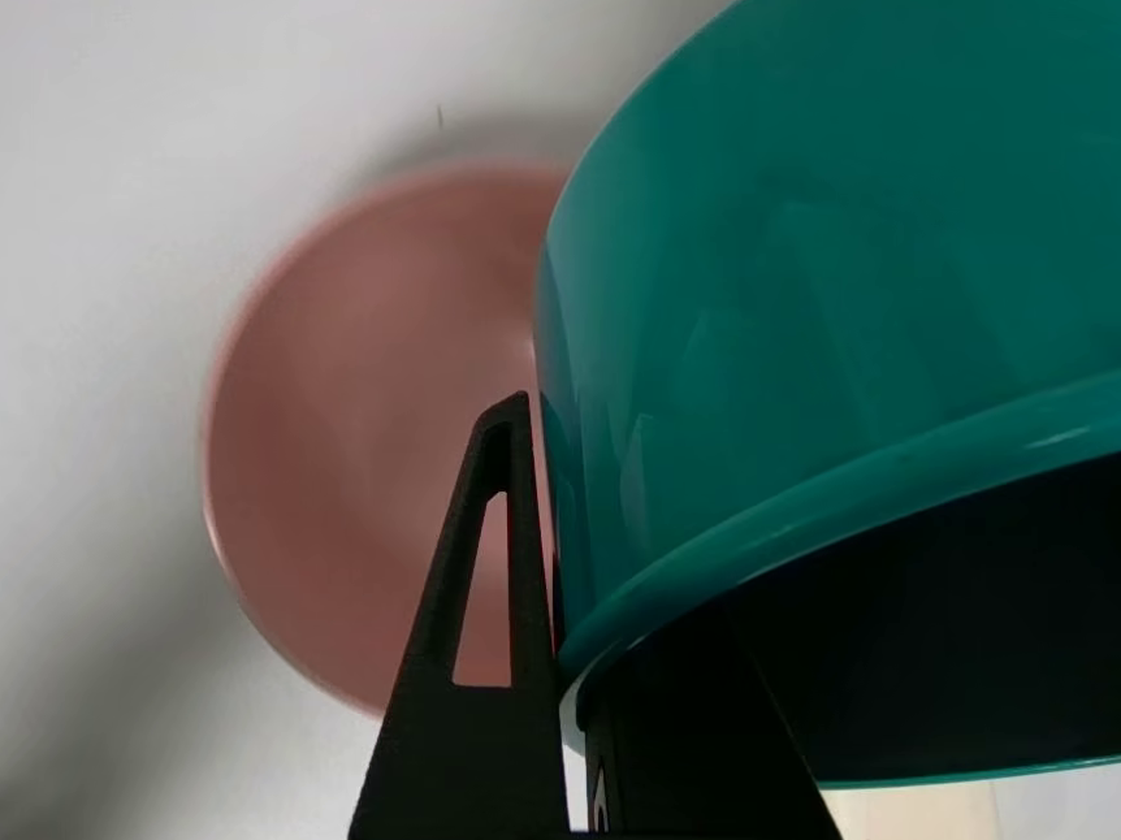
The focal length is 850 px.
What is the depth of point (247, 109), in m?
0.265
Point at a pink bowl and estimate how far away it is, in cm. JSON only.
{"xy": [381, 338], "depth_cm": 25.6}
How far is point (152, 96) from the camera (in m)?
0.262
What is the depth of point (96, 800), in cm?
30.1
